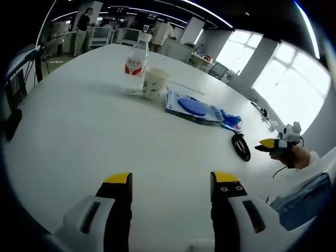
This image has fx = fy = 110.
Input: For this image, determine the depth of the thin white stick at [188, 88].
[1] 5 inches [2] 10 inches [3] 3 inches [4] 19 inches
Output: [4]
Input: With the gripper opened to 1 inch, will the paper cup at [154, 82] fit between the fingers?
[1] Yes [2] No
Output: [2]
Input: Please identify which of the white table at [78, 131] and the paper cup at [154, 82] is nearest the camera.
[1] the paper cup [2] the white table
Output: [2]
